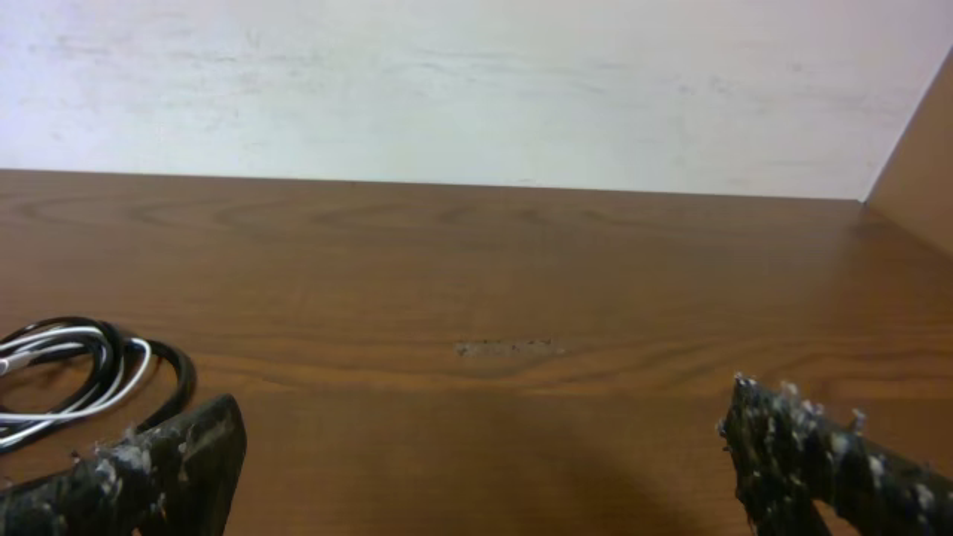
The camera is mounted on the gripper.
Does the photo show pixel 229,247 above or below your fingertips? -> Pixel 229,247 appears above the fingertips in the photo.
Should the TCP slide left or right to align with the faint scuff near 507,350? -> I'd say right.
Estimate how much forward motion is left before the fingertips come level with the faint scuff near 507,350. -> About 22.8 cm.
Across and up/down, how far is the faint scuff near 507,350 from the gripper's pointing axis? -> Move the gripper 2.4 cm to the right and 13.4 cm down.
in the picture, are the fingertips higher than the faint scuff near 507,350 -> No.
